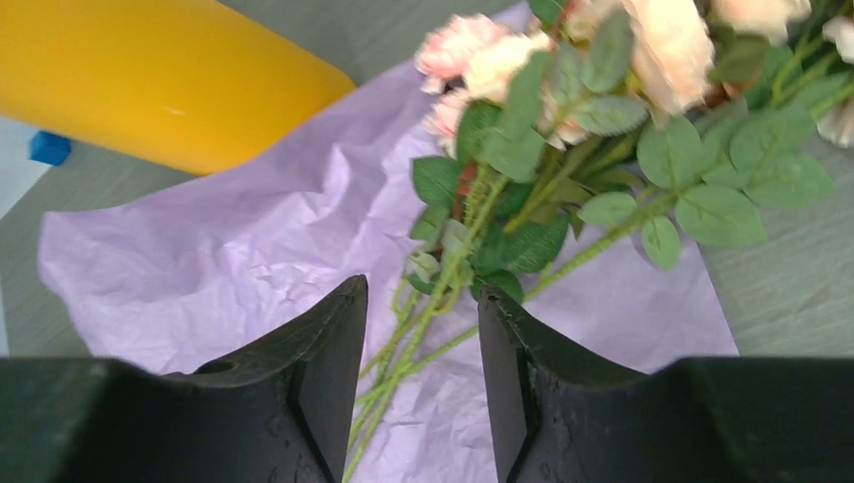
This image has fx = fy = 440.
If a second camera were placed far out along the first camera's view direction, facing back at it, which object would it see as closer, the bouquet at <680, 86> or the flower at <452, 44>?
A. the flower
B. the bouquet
A
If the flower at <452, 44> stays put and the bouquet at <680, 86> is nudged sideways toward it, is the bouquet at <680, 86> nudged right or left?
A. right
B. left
B
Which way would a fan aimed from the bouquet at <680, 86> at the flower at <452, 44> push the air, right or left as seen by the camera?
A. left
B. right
A
